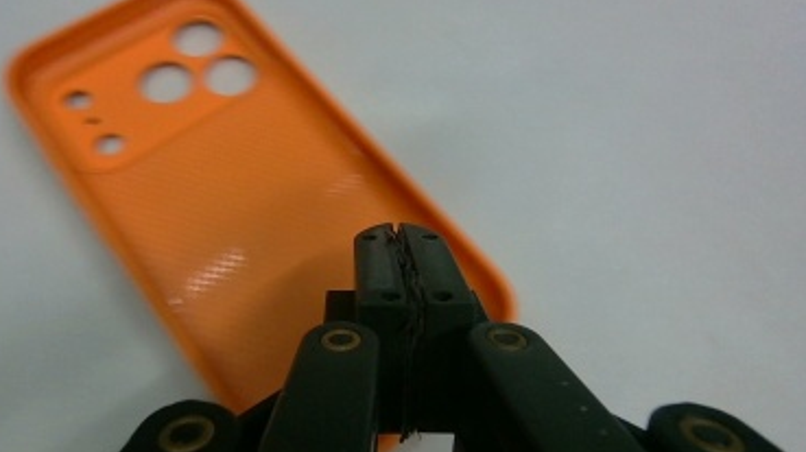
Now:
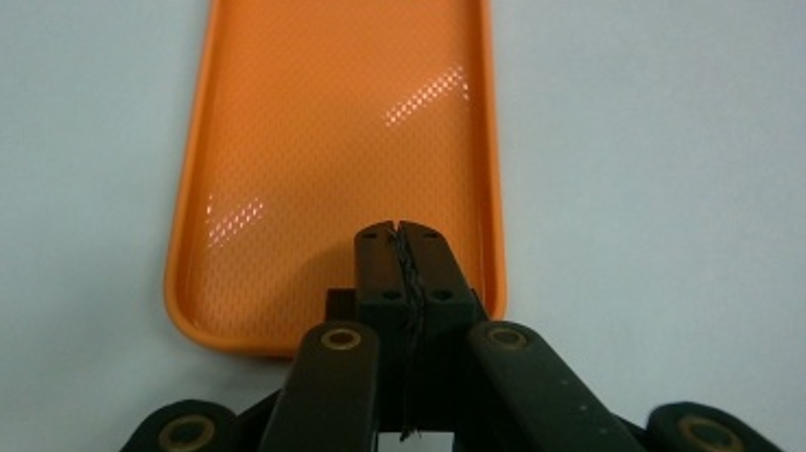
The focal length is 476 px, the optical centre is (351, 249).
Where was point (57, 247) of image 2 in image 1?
out of view
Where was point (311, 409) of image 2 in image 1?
on the gripper
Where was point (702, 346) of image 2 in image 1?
out of view
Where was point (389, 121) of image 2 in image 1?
out of view
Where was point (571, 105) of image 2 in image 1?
out of view
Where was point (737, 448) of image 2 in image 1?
on the gripper
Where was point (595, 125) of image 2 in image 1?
out of view
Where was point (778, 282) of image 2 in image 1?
out of view
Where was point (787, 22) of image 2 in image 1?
out of view
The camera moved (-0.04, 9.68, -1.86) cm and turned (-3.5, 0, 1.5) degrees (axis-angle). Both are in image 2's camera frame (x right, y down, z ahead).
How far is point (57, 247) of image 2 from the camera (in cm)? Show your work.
Match in image 1: out of view, so can't triangulate
Depth by eye ≈ 11.5 cm
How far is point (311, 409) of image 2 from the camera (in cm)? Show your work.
Match in image 1: it moves with the camera, so can't triangulate
Depth by eye ≈ 5.5 cm
